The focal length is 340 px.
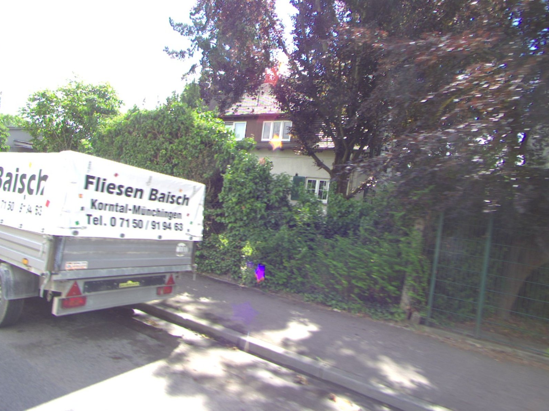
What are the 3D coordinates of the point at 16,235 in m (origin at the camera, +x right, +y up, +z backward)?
(-2.48, -0.28, -3.11)

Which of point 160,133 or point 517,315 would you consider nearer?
point 517,315

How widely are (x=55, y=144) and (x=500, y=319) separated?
13718 mm

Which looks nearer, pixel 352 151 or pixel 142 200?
pixel 142 200

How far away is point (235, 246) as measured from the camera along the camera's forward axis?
21.3ft

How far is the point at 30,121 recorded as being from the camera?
12012 mm

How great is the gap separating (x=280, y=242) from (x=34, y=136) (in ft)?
36.5

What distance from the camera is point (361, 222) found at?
22.4 ft

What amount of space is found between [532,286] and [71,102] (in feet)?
44.6

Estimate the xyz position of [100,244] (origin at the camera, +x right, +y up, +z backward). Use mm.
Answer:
(-1662, -359, -3132)

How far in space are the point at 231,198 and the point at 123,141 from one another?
3249 mm

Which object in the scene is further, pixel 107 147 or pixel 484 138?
pixel 107 147

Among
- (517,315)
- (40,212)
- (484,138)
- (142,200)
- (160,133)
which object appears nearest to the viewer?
(40,212)

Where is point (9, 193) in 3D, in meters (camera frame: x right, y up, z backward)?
(-2.66, 0.12, -3.25)

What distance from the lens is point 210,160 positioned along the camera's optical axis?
7195 mm

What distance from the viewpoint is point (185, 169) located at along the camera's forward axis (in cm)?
719

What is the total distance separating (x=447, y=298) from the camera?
5615 mm

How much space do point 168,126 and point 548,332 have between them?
752 centimetres

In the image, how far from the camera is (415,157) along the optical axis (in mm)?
4961

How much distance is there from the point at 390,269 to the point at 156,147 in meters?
5.36

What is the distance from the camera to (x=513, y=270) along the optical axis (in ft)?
17.8

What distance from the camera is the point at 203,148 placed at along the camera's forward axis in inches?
276

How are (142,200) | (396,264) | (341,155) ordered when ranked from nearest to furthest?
1. (142,200)
2. (396,264)
3. (341,155)
